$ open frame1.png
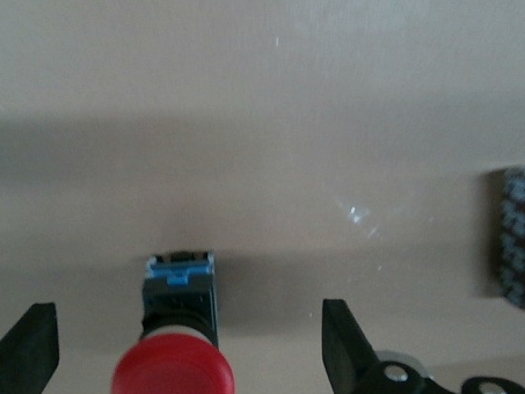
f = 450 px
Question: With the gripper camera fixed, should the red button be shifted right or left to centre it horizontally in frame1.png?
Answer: Right.

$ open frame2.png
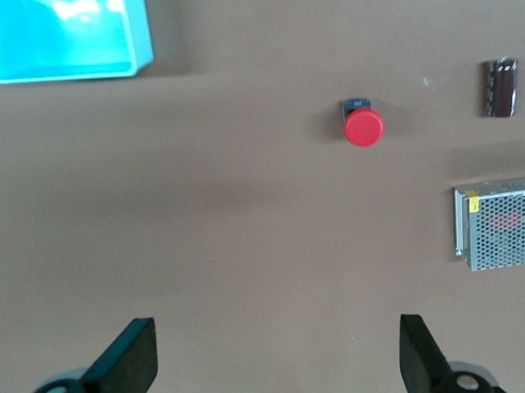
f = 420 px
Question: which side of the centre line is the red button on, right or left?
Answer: Right.

